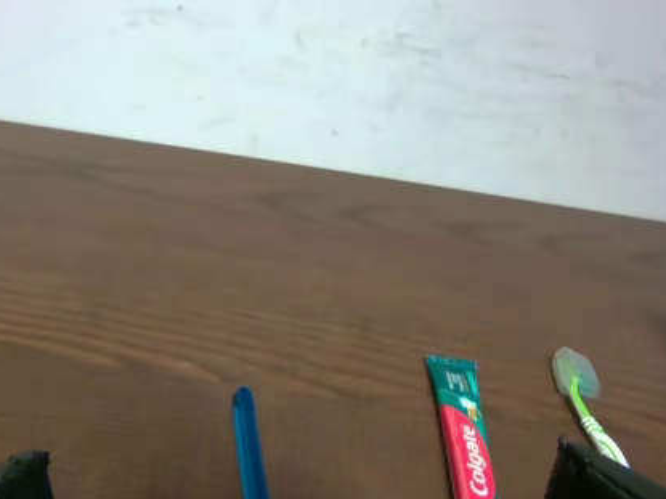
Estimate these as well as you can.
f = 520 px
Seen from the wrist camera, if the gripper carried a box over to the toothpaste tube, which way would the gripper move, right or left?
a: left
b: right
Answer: b
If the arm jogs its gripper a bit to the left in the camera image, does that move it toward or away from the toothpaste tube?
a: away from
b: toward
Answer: a
